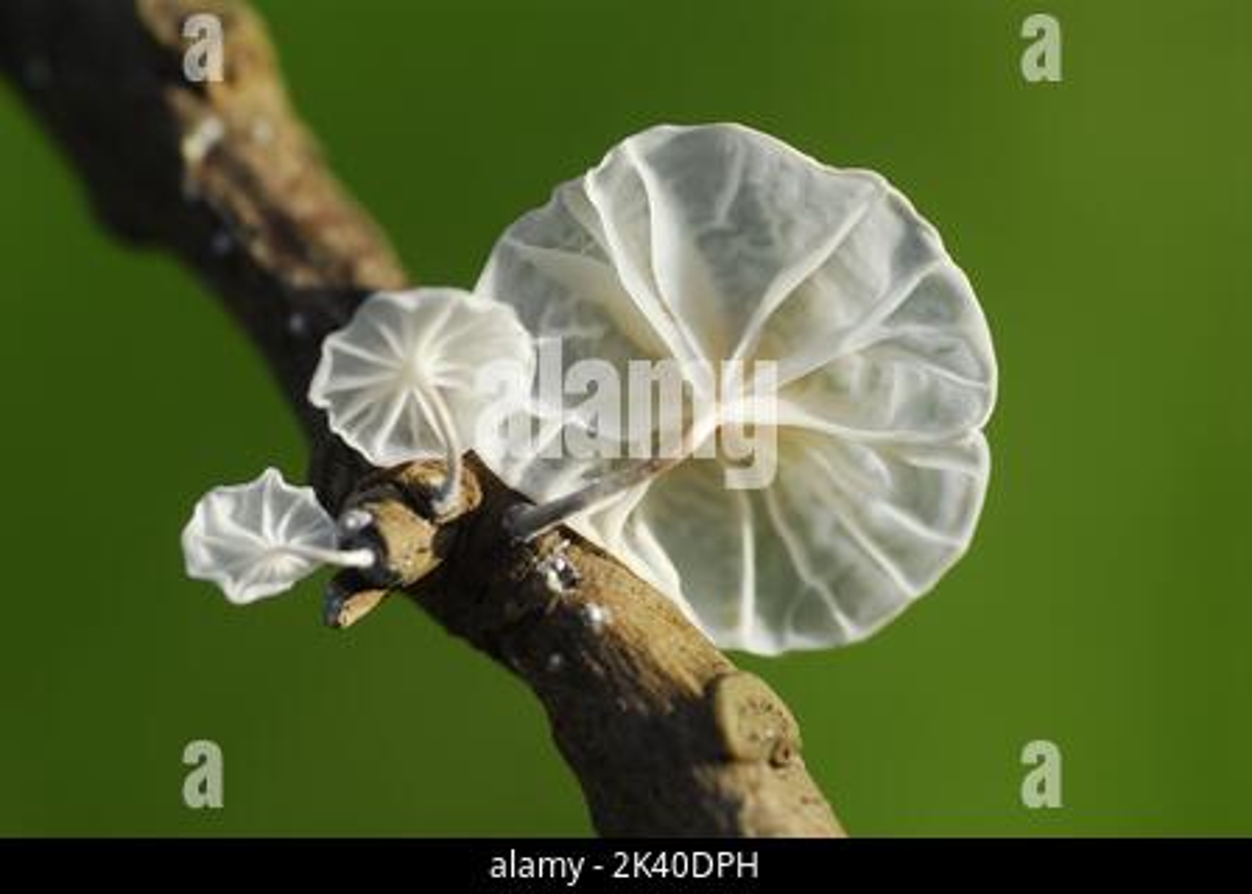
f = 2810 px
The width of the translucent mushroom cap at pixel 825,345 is 0.019 m.
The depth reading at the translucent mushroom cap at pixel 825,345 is 0.100 m.
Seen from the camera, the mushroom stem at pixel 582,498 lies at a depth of 0.096 m.
